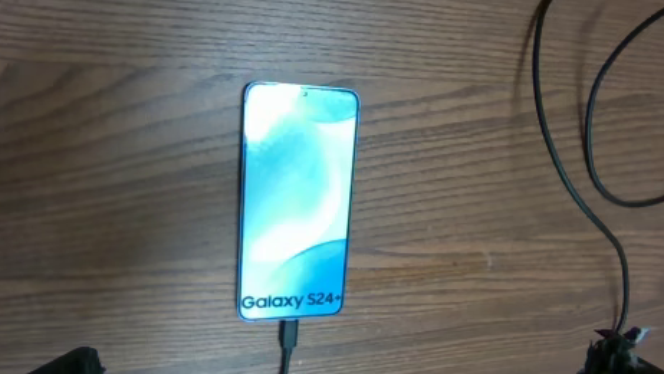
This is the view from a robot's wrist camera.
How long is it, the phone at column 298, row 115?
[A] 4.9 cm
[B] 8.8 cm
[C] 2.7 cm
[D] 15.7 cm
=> [D]
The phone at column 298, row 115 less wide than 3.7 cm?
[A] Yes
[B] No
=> [B]
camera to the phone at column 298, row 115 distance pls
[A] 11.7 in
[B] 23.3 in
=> [A]
